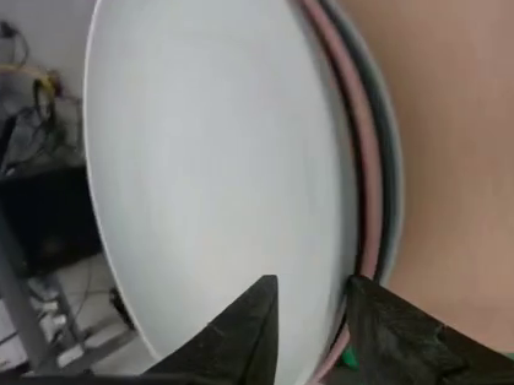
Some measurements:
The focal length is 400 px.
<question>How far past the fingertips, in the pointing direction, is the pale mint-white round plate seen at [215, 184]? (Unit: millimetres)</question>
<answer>About 94mm.</answer>
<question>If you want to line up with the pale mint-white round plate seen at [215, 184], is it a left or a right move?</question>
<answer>Left.</answer>
